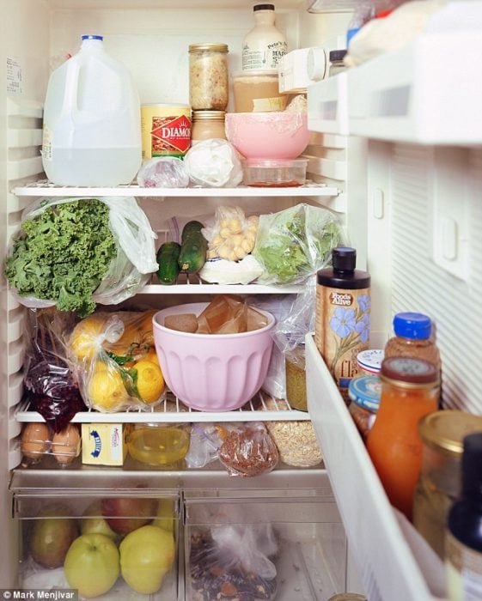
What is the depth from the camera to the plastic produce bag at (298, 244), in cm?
134.9
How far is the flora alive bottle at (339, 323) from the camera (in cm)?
100.3
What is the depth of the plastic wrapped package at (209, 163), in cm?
139.2
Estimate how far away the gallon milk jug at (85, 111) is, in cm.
137.9
